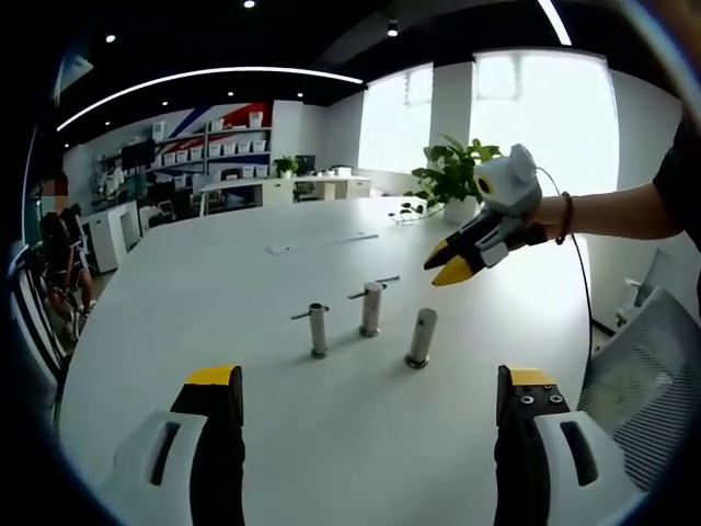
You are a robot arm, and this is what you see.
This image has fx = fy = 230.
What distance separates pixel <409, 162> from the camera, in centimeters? I'd say 333.4cm.
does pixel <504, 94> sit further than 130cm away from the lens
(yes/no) yes
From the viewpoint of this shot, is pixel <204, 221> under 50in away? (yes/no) yes
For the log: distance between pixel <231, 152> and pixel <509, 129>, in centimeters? Around 486.8cm, point to point.
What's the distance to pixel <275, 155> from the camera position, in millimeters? Estimated at 4494mm.
